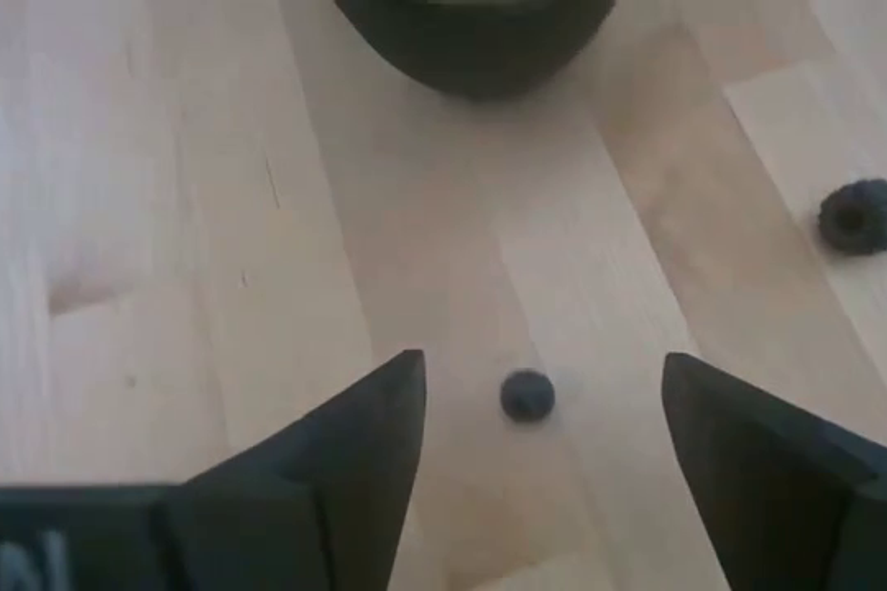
In reality, the tiny dark berry @ (528, 394) is 16 mm wide.
The estimated distance from the bigger dark berry @ (866, 214) to the tiny dark berry @ (528, 394) is 115 mm.
